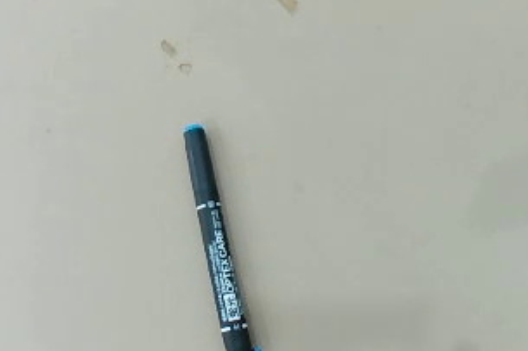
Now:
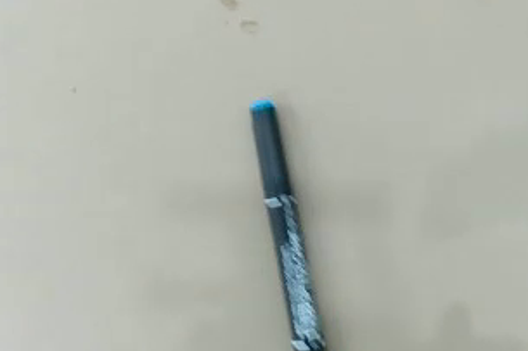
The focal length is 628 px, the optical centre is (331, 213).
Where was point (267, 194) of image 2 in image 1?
[198, 202]
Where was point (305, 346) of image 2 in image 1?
[231, 332]
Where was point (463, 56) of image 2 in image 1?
[359, 74]
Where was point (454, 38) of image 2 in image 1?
[351, 60]
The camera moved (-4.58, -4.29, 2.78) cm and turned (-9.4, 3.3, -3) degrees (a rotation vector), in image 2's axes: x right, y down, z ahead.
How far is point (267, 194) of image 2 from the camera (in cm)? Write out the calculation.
Match in image 1: (198, 202)
Lens distortion: small
Corrected for the turn = (198, 202) rotated by (9.4, -3.3, 3) degrees = (160, 89)
Parallax in x = 160 − 267 = -107 px
Pixels from centre = 160 − 331 = -171 px
Depth = (focal length × move right − pixels from centre × move ahead) / parallax = (628 × (-4.58) − (-171) × 2.78) / (-107) = (-2876.24 − (-475.38)) / (-107) = -2400.86 / (-107) = 22.4 cm
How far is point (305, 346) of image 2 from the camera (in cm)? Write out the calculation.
Match in image 1: (231, 332)
Lens distortion: small
Corrected for the turn = (231, 332) rotated by (9.4, -3.3, 3) degrees = (192, 222)
Parallax in y = 222 − 346 = -124 px
Pixels from centre = 222 − 213 = 9 px
Depth = (focal length × move down − pixels from centre × move ahead) / parallax = (628 × (-4.29) − 9 × 2.78) / (-124) = (-2694.12 − 25.02) / (-124) = -2719.14 / (-124) = 21.9 cm
